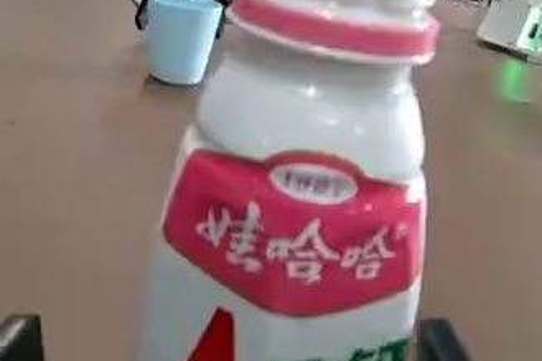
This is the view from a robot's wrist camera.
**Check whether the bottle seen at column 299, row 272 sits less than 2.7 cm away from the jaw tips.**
no

